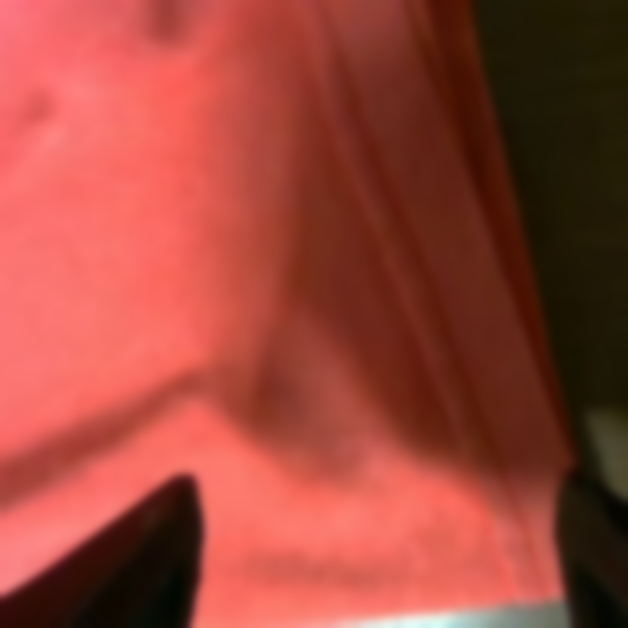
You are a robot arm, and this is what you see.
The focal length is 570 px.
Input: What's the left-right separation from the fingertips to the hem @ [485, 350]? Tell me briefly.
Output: 0.022 metres right, approximately.
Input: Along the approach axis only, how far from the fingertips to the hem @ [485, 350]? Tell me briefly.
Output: Approx. 0.028 metres.
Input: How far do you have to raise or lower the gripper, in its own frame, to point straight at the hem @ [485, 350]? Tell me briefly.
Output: I'd say 0.017 metres up.
